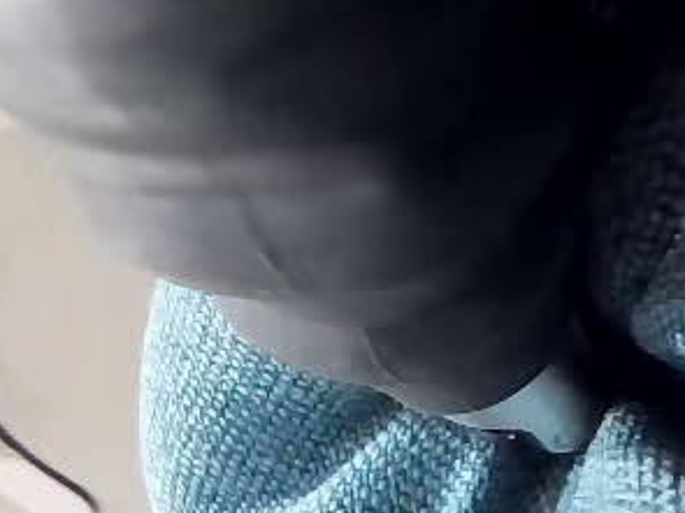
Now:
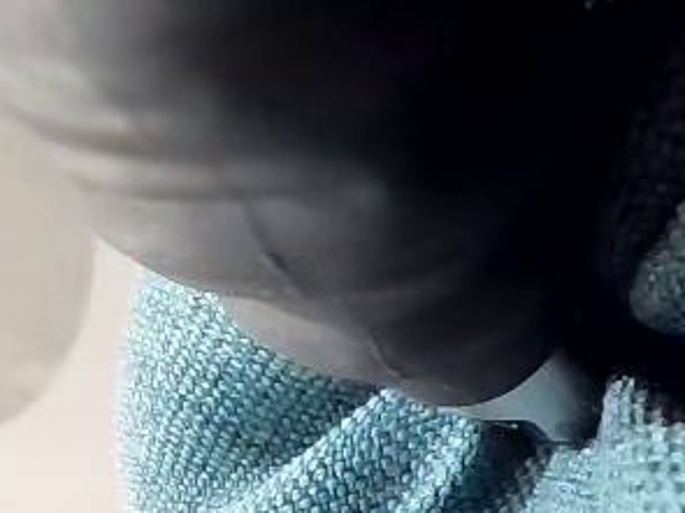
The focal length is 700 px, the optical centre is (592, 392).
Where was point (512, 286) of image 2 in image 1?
on the gripper
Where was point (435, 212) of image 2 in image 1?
on the gripper
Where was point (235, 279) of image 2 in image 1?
on the gripper
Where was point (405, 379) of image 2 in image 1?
on the gripper
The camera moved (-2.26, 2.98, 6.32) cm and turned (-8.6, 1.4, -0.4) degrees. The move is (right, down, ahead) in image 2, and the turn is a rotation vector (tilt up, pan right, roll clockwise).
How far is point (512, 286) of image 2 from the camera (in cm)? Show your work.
Same point in image 1: it moves with the camera, so can't triangulate
Depth by eye ≈ 6.7 cm
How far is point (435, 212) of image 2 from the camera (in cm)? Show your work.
Same point in image 1: it moves with the camera, so can't triangulate
Depth by eye ≈ 5.8 cm
